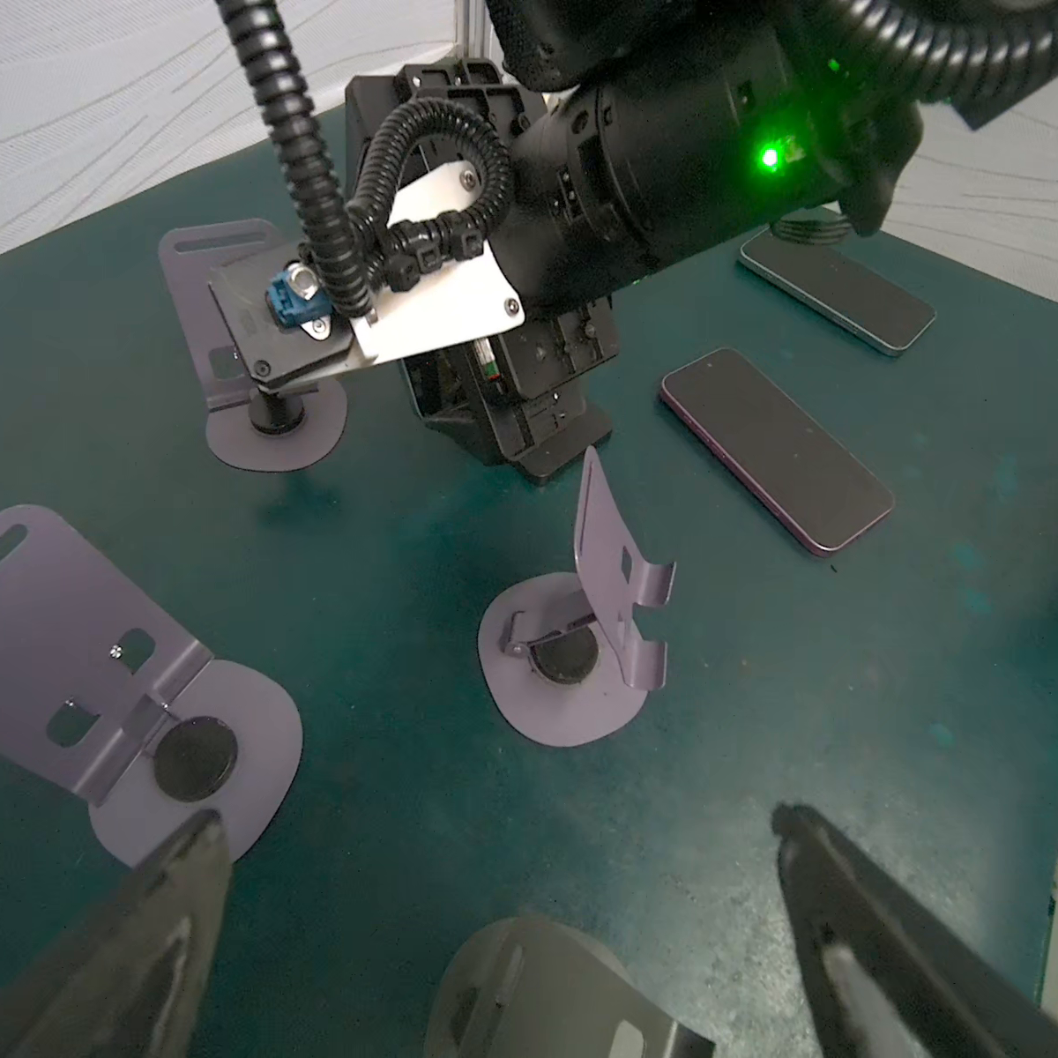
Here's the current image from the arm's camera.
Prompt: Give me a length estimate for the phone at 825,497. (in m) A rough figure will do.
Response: About 0.15 m

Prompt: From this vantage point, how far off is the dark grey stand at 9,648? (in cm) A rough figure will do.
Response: About 18 cm

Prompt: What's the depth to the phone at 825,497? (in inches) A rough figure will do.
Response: About 14 in

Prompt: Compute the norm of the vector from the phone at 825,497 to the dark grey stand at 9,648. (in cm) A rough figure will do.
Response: About 39 cm

